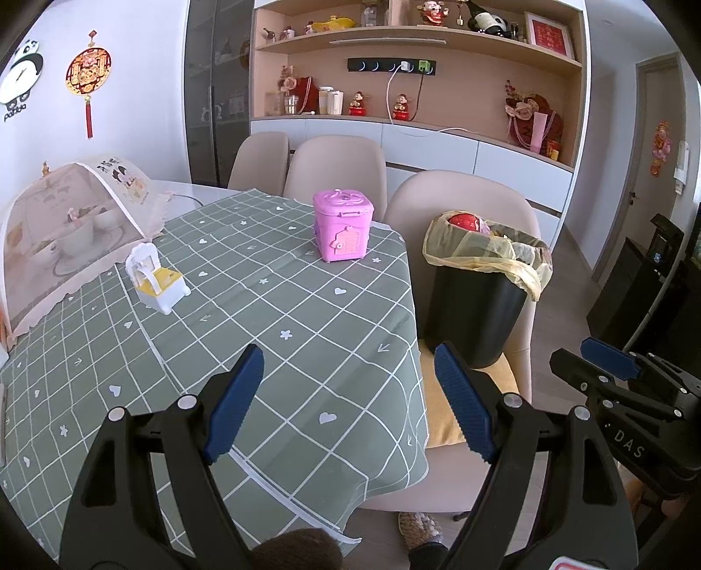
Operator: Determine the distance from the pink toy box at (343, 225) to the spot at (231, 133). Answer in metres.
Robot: 1.60 m
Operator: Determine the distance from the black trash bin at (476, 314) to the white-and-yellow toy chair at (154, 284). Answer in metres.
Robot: 0.50 m
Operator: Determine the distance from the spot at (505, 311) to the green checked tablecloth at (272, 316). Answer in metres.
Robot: 0.39 m
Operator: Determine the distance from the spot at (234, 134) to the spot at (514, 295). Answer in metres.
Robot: 1.77 m
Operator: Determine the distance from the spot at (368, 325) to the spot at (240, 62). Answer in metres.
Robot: 1.74 m
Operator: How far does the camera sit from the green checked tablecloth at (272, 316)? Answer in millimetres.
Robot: 312 mm
